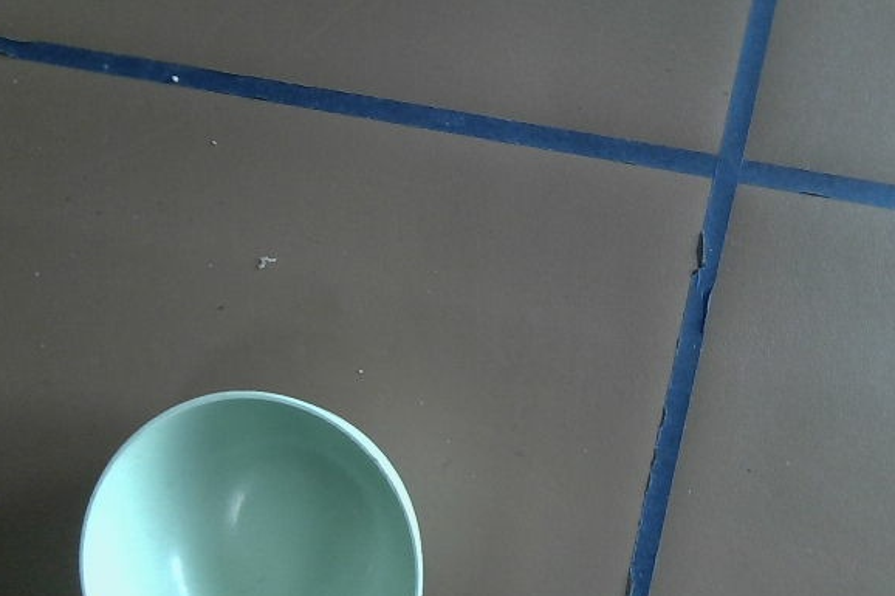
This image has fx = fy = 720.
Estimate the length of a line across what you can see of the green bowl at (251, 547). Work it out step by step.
True size ≈ 13.2 cm
Edges: (81, 554), (420, 554)
Size in the image = 420 - 81 = 339 px
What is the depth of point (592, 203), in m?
0.307
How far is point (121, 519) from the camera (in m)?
0.283
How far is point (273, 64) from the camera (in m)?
0.321
